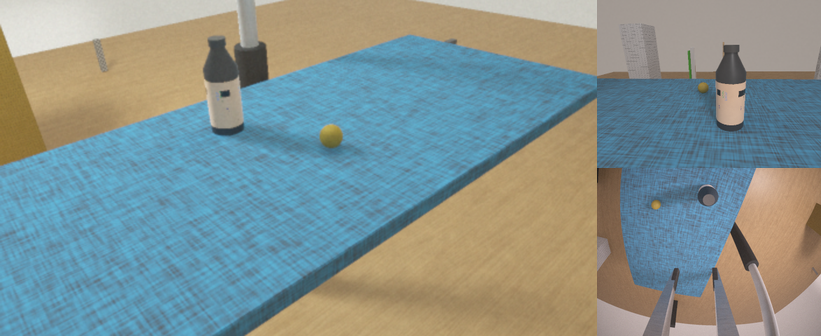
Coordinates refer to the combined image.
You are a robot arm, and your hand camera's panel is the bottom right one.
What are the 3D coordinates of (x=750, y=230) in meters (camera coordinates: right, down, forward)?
(0.565, -0.291, 1.470)

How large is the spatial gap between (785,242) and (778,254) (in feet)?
0.904

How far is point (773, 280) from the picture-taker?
2.255 metres

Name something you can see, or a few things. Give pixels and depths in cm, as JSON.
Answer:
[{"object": "bottle", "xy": [707, 197], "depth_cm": 25.5}, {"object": "ball", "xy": [656, 204], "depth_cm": 37.2}]

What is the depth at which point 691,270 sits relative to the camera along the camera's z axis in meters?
0.653

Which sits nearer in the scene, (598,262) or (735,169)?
(735,169)

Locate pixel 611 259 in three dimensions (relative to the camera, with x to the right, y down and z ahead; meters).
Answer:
(-1.946, 0.157, 1.660)

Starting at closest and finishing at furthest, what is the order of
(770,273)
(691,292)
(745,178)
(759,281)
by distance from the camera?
(745,178)
(759,281)
(691,292)
(770,273)

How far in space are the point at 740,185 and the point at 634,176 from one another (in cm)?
43.4

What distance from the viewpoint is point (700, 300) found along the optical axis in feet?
8.371

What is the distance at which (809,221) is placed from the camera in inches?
51.84

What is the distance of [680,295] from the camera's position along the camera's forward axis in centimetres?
238.6

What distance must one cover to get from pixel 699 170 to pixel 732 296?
2.618 meters

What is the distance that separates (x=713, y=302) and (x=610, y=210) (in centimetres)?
282.9

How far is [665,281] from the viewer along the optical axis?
70.9 cm

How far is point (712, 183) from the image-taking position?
1.225ft

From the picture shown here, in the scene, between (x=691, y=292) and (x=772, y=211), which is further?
(x=772, y=211)

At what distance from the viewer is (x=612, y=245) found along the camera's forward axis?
1.473 meters
